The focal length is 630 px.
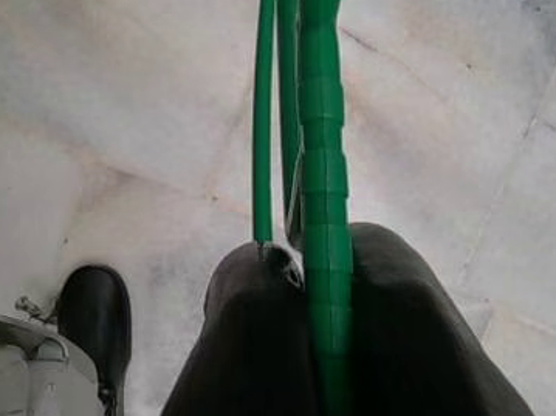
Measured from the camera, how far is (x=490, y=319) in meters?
0.675

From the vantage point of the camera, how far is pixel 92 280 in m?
0.584

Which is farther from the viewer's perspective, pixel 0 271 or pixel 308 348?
pixel 0 271

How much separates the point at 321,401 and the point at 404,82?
2.003ft

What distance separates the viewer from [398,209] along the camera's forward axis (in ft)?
2.132

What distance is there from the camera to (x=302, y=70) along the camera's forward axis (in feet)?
0.247

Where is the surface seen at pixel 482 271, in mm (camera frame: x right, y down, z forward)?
(208, 66, 670)

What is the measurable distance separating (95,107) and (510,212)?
0.432 m

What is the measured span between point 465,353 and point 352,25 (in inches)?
23.77

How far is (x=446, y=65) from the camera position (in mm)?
652

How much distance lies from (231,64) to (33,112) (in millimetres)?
197

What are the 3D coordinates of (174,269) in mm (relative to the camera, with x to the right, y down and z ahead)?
(-103, 62, 614)

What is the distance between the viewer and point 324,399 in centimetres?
6.4

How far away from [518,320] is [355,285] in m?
0.663

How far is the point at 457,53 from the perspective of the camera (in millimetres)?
653

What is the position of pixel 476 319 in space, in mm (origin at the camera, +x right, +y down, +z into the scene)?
(203, 116, 671)

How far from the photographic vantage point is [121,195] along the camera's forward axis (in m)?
0.602

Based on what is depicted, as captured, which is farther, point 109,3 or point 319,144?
point 109,3

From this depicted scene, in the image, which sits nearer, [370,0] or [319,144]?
[319,144]

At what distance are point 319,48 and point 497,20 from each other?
2.113ft

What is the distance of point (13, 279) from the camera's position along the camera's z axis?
1.932ft
